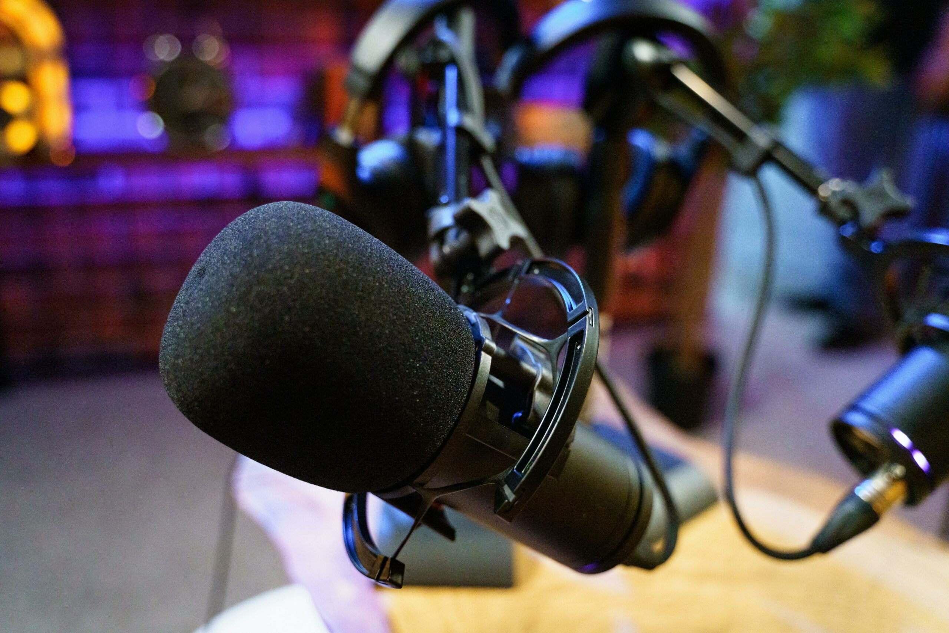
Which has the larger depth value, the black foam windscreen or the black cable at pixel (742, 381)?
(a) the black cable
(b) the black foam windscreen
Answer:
a
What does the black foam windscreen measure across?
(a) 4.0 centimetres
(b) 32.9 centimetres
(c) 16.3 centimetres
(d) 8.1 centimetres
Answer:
d
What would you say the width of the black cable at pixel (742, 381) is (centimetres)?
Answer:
0.6 centimetres
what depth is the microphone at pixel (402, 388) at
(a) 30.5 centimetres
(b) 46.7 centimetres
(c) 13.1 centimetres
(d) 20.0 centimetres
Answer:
a
